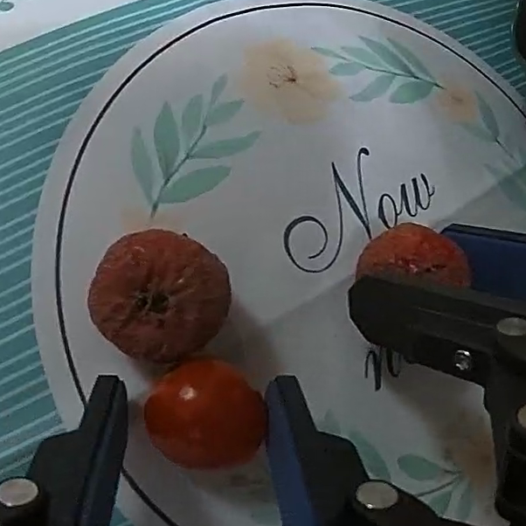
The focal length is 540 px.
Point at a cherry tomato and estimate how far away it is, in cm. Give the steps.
Position in the image: (202, 412)
Edges: (167, 456), (244, 379)
Span in the image = √((244 − 167)² + (456 − 379)²) = 109 px
Physical span ≈ 2.4 cm
Distance = focal length × physical span / span in the image = 540 × 2.4 / 109 = 11.9 cm
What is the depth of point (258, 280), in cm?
14.2
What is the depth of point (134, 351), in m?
0.115
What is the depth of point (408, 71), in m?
0.171
